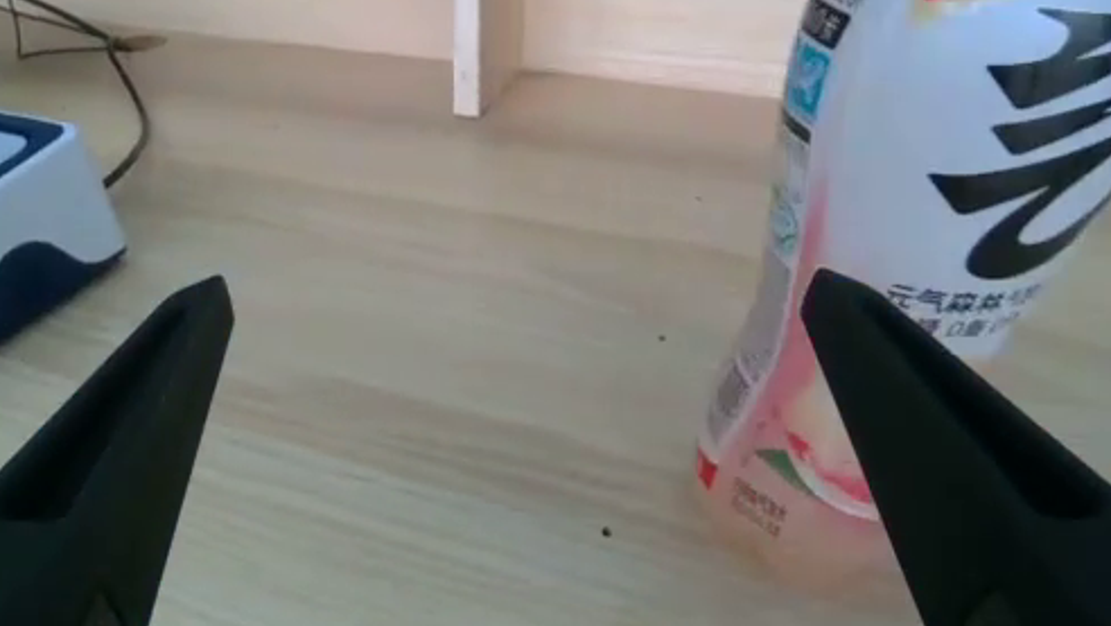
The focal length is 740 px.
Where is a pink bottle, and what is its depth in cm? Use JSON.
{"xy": [913, 238], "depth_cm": 14.3}
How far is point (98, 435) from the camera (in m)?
0.09
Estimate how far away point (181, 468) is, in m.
0.10
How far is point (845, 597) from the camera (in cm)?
21.6
